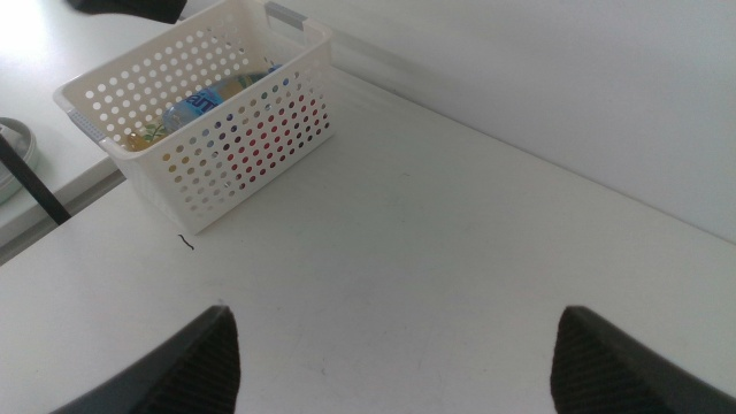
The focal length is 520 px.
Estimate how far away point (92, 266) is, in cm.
60.4
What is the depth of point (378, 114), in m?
0.72
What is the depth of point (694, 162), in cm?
51.5
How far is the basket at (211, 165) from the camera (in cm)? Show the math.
Physical span ≈ 26.9 cm
Edges: (119, 167), (321, 25)
Span in the image = sqrt((321 - 119)^2 + (167 - 25)^2) = 247 px
Depth = focal length * physical span / span in the image = 520 * 26.9 / 247 = 56.6 cm
